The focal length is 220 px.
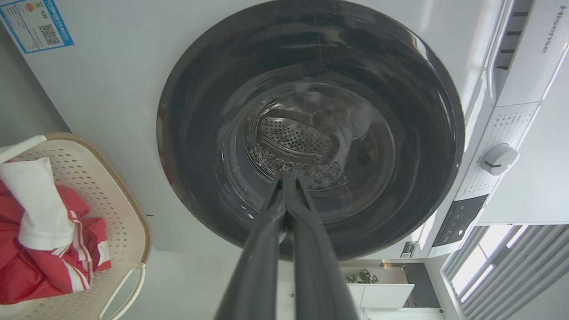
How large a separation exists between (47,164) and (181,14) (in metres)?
0.313

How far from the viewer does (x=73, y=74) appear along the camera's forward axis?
33.4 cm

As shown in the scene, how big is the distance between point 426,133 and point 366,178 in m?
0.122

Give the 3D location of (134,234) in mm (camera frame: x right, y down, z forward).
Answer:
(-315, 141, 444)

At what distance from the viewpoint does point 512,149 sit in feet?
1.186

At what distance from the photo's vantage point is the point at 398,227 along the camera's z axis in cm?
40.1

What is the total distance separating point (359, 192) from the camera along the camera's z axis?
0.418 meters

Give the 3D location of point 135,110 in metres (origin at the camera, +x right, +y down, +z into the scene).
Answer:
(-0.251, -0.096, 0.358)

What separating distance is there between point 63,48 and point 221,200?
34.7 cm

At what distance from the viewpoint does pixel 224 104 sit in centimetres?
33.4

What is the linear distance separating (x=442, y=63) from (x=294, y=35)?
0.682ft

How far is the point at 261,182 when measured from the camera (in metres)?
0.459

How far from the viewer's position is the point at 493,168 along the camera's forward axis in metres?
0.374

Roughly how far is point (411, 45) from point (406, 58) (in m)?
0.016

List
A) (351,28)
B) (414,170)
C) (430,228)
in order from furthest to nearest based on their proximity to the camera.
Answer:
1. (430,228)
2. (414,170)
3. (351,28)

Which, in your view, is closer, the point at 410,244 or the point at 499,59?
the point at 499,59

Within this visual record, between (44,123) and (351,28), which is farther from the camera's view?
(44,123)

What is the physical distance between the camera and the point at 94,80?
336 millimetres

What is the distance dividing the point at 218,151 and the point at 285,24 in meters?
0.224

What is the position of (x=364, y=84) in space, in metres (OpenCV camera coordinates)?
(0.109, -0.115, 0.299)

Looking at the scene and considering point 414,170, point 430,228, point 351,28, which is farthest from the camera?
point 430,228

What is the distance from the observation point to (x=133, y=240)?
44.7cm
